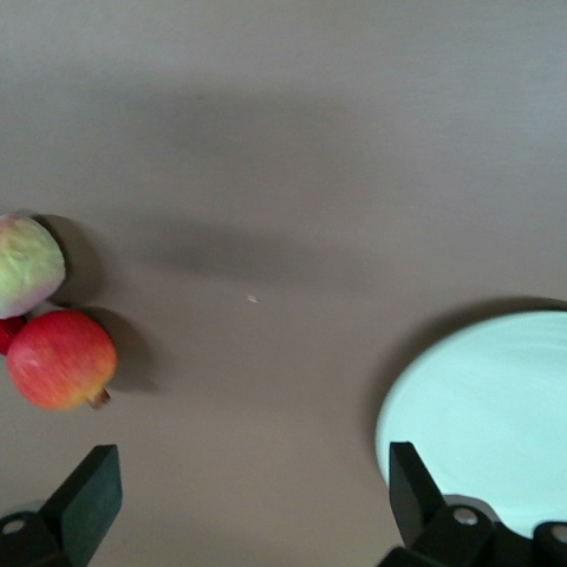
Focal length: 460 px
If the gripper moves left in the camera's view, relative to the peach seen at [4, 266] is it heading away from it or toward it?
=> toward it
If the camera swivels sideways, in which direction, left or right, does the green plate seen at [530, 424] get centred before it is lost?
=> right
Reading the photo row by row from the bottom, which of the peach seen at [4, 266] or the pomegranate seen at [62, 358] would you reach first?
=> the pomegranate
